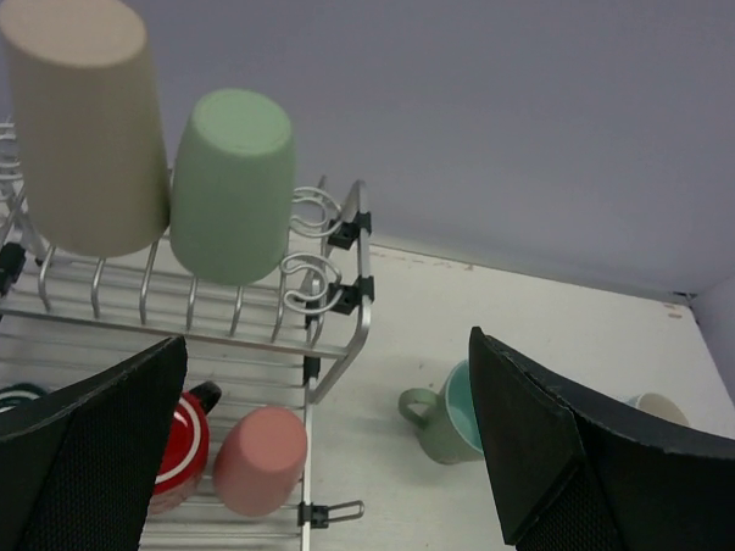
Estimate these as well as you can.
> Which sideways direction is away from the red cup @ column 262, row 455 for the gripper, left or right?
Right
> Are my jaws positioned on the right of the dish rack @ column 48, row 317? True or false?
True
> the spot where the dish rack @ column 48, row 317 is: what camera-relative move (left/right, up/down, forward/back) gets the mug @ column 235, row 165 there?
0.135 metres left / 0.081 metres down / 0.059 metres forward
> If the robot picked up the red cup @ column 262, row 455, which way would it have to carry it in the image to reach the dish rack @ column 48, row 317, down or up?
Up
